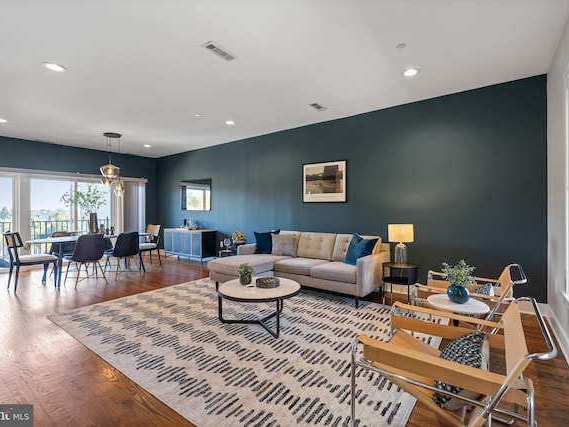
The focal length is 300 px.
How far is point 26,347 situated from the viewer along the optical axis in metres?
2.75

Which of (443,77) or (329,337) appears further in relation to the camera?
(443,77)

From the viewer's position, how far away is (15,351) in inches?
105

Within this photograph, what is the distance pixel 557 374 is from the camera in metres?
2.32

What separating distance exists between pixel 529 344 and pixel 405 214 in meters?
2.12

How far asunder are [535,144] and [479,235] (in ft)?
4.08

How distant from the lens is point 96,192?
24.7 ft

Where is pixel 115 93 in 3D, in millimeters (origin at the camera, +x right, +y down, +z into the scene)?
(-2224, -1581, 3914)

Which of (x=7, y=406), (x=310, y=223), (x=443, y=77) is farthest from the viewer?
(x=310, y=223)

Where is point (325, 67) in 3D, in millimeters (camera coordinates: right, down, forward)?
(451, -1604, 3268)

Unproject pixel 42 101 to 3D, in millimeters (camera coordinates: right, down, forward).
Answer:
(-3379, -1565, 4151)

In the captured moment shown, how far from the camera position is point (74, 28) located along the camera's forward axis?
2495 mm

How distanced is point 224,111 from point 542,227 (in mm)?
4539

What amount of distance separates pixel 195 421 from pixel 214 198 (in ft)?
19.1

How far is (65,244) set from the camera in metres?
5.31

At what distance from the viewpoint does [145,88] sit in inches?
149

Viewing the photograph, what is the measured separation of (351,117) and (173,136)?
12.1 ft

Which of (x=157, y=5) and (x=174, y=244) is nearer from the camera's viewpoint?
(x=157, y=5)

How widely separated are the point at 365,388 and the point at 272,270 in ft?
8.82

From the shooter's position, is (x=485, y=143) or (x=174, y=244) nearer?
(x=485, y=143)

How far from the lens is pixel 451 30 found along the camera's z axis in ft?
8.47

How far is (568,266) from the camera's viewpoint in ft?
8.30

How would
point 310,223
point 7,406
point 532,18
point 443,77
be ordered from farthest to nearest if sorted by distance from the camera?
1. point 310,223
2. point 443,77
3. point 532,18
4. point 7,406
